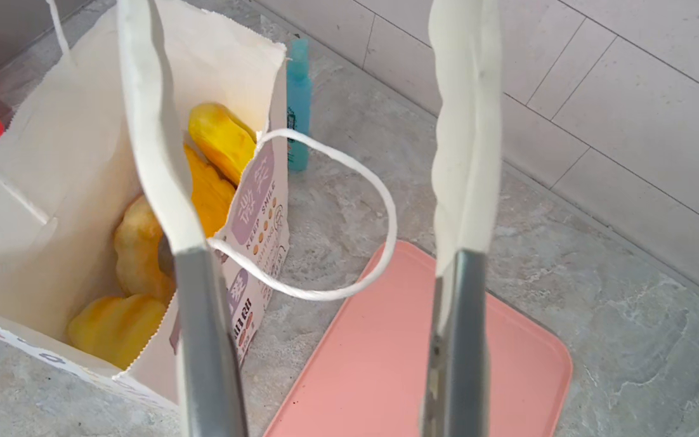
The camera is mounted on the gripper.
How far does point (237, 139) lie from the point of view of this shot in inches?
It's roughly 13.5 inches from the lens.

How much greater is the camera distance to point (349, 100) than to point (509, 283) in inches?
Estimated 3.9 inches.

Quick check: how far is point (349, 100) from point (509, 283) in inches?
Around 12.9 inches, point to point.

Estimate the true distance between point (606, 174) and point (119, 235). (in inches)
Estimated: 23.0 inches.

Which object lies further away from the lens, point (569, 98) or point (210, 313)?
Point (569, 98) sits farther back.

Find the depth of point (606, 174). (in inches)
23.2 inches or so.

